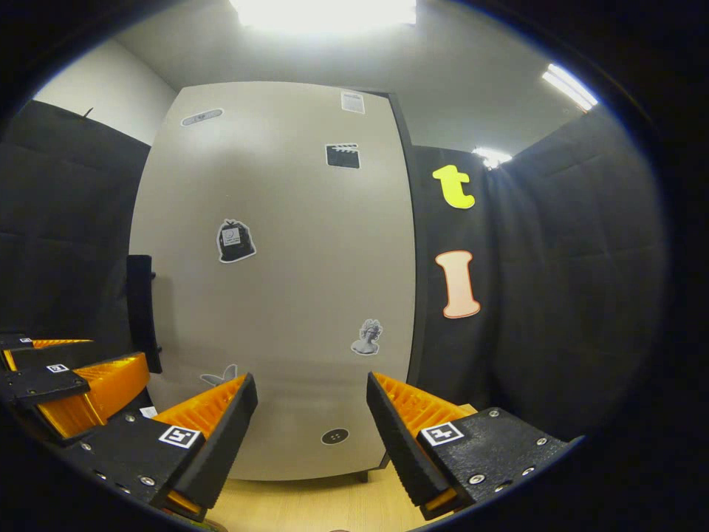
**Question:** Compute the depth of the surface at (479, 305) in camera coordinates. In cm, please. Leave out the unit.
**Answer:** 83.3

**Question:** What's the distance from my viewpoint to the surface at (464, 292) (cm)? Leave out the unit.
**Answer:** 84.7

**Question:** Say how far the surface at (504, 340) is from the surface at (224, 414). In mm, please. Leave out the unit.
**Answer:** 994

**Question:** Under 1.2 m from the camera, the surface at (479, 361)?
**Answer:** yes

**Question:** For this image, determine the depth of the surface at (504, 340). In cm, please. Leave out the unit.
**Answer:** 76.5

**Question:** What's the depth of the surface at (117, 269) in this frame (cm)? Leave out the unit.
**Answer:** 51.7

